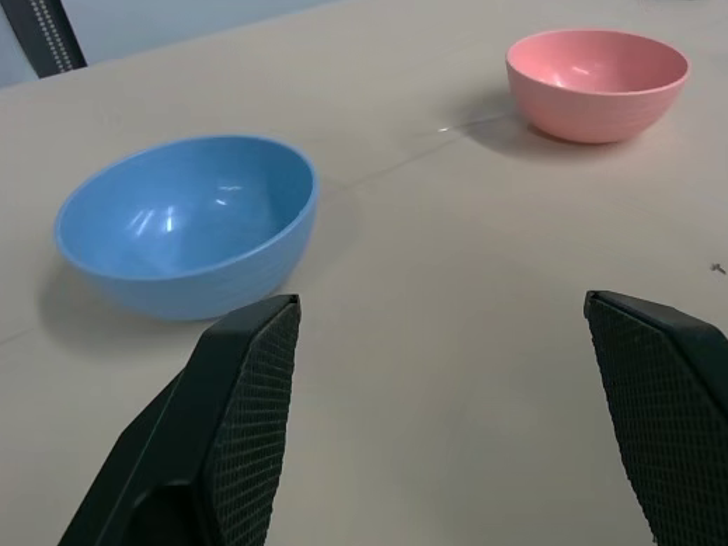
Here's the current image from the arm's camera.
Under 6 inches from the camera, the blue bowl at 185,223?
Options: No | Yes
No
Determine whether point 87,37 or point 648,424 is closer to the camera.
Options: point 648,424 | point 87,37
point 648,424
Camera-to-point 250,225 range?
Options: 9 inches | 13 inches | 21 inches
13 inches
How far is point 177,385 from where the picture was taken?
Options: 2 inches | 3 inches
3 inches
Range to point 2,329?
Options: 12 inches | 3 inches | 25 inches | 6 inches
12 inches
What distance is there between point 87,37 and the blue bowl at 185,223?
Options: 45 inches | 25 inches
25 inches
